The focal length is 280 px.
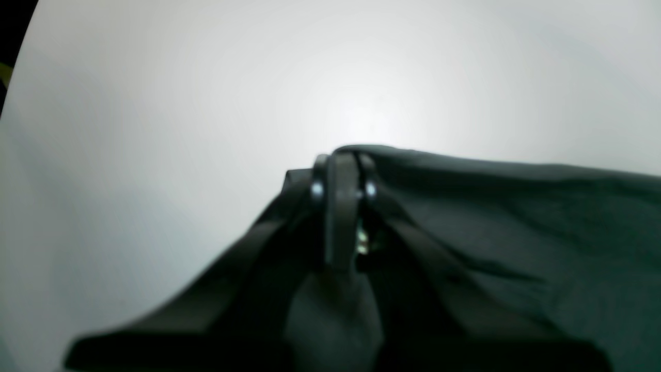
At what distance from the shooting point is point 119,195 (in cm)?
19.2

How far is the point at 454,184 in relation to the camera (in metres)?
0.168

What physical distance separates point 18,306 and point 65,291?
0.039 m

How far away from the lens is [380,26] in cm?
19.0

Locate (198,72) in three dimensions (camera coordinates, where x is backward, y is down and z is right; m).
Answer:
(-0.199, -0.083, -0.098)

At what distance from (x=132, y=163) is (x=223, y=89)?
8.1 centimetres

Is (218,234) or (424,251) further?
(218,234)

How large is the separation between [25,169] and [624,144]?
0.403 meters

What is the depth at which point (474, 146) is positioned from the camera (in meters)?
0.171

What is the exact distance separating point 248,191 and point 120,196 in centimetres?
9.2

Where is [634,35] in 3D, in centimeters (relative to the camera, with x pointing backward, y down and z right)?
(-17.2, -9.6, 18.8)

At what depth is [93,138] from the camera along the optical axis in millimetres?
200

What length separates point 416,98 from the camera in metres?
0.180

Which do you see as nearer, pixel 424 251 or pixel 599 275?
pixel 424 251

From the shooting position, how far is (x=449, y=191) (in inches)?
6.66

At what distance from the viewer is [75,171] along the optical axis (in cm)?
19.8

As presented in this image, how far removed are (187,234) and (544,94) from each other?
0.243m

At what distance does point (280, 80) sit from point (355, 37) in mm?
59

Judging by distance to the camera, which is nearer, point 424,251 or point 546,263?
point 424,251

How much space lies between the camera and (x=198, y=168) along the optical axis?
0.620 ft

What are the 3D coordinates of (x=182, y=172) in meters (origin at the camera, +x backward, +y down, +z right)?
(-0.190, -0.011, -0.104)
